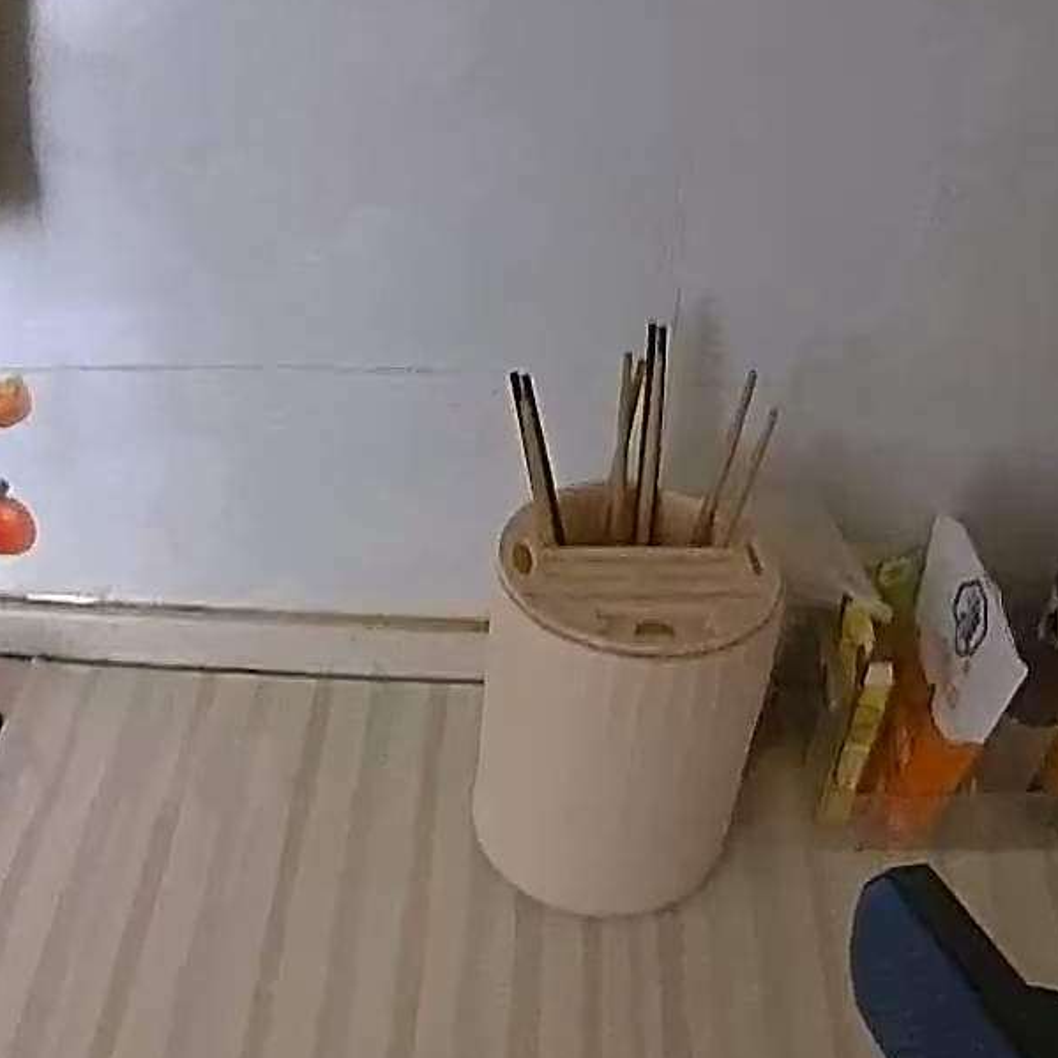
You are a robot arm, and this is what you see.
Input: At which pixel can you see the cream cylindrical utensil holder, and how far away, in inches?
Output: (624, 710), 18.4 inches
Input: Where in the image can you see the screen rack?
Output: Not found
